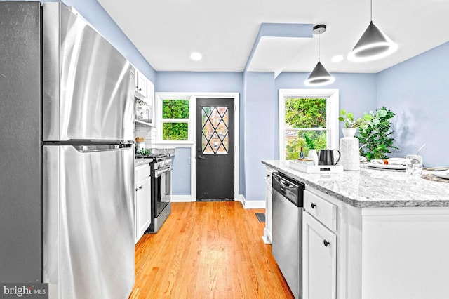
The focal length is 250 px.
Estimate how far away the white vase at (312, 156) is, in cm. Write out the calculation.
Edges: (314, 149), (314, 165)
Actual size: about 12.3 cm
Size in the image = 165 - 149 = 16 px
Distance = focal length * actual size / size in the image = 250 * 12.3 / 16 = 192.2 cm
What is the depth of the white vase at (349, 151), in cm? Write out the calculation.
Edges: (349, 127), (349, 170)
Actual size: about 34.7 cm
Size in the image = 170 - 127 = 43 px
Distance = focal length * actual size / size in the image = 250 * 34.7 / 43 = 201.7 cm
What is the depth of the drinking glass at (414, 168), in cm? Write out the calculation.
Edges: (414, 158), (414, 176)
Actual size: about 12.6 cm
Size in the image = 176 - 158 = 18 px
Distance = focal length * actual size / size in the image = 250 * 12.6 / 18 = 175.0 cm
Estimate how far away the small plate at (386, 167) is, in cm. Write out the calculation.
Edges: (366, 165), (406, 168)
Actual size: about 32.8 cm
Size in the image = sqrt((406 - 366)^2 + (168 - 165)^2) = 40 px
Distance = focal length * actual size / size in the image = 250 * 32.8 / 40 = 205.0 cm
